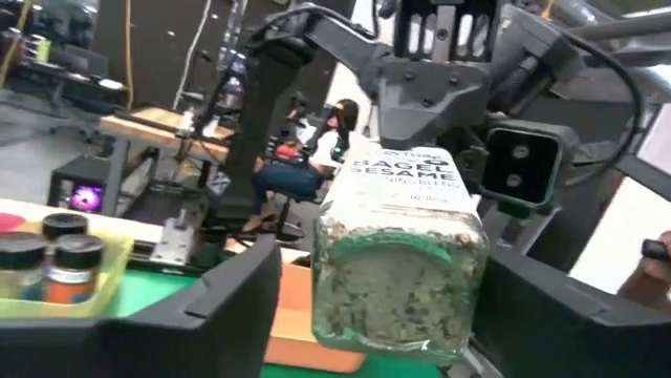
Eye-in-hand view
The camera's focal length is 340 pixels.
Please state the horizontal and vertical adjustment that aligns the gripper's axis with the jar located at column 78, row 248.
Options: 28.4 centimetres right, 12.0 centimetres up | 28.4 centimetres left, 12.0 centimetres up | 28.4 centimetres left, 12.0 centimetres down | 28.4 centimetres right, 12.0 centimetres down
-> 28.4 centimetres left, 12.0 centimetres down
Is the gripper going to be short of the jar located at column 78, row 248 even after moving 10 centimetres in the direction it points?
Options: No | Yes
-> Yes
